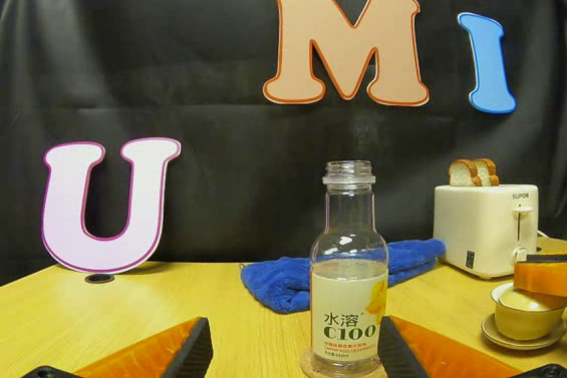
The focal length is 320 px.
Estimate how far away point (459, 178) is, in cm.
52.1
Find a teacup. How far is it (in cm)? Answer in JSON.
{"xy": [526, 311], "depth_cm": 19.8}
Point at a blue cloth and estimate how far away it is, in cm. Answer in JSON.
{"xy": [277, 279], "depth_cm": 40.1}
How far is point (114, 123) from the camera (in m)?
0.55
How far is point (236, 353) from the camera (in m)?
0.27
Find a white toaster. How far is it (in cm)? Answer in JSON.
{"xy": [486, 216], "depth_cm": 41.4}
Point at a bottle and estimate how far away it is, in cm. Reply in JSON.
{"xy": [348, 251], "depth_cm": 21.1}
